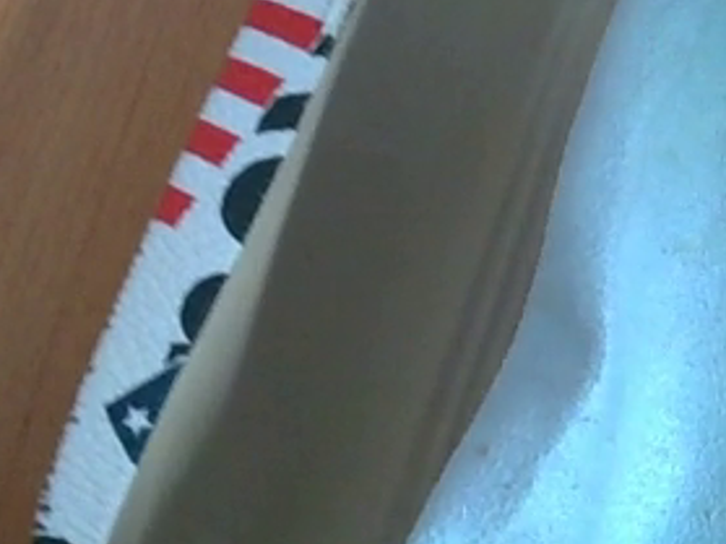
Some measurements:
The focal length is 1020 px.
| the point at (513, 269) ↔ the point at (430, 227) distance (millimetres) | 16 |
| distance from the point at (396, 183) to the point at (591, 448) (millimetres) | 56 |
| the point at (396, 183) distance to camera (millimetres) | 142 |
